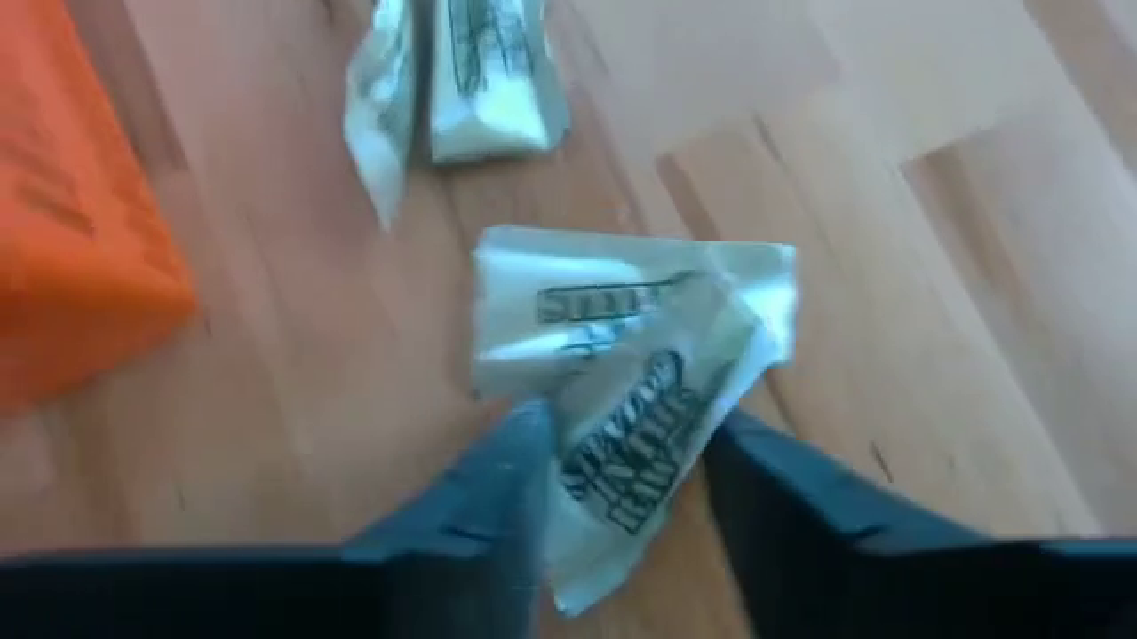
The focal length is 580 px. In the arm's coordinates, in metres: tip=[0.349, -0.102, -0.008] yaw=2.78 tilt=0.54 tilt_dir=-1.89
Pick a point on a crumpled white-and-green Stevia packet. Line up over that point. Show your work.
Crumpled white-and-green Stevia packet: pixel (633, 384)
Spot straight below the gripper: (631, 419)
Gap right in the picture ≈ 0.000 m
Gap up in the picture ≈ 0.005 m
Picture right, in the arm's axes = (cos(yaw), sin(yaw)) = (cos(2.78), sin(2.78)) = (-0.935, 0.354)
Picture up, in the arm's axes = (-sin(yaw), cos(yaw)) = (-0.354, -0.935)
Move = gap right * picture right + gap up * picture up = 0.000 * (-0.935, 0.354) + 0.005 * (-0.354, -0.935) = (-0.002, -0.005) m
New position = tip + move = (0.349, -0.102) + (-0.002, -0.005) = (0.347, -0.107) m
Length of the move = sqrt((-0.002)^2 + (-0.005)^2) = 0.005 m
Lined up before moving (within 0.02 m)? 0.005 < 0.02, so yes
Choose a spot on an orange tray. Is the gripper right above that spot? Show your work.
Orange tray: pixel (71, 231)
Spot straight below the gripper: (631, 419)
Gap right in the picture ≈ -0.079 m
Gap up in the picture ≈ 0.026 m
Picture right, in the arm's axes = (cos(yaw), sin(yaw)) = (cos(2.78), sin(2.78)) = (-0.935, 0.354)
Picture up, in the arm's axes = (-sin(yaw), cos(yaw)) = (-0.354, -0.935)
Move = gap right * picture right + gap up * picture up = -0.079 * (-0.935, 0.354) + 0.026 * (-0.354, -0.935) = (0.065, -0.052) m
New position = tip + move = (0.349, -0.102) + (0.065, -0.052) = (0.414, -0.154) m
Length of the move = sqrt(0.065^2 + (-0.052)^2) = 0.083 m
Lined up (within 0.02 m)? 0.083 >= 0.02, so no
